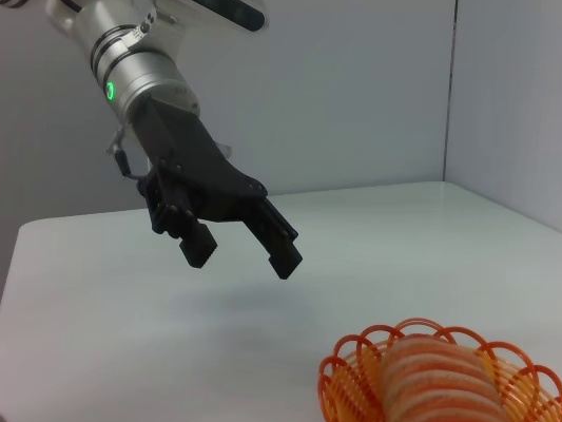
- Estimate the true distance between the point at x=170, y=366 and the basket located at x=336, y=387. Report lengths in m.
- About 0.133 m.
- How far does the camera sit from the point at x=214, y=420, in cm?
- About 40.0 cm.
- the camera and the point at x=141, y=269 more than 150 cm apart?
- No.
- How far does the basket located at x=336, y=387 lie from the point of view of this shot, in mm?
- About 392 mm.
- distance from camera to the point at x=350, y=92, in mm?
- About 887 mm.
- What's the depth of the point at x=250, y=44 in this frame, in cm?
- About 83.3 cm.
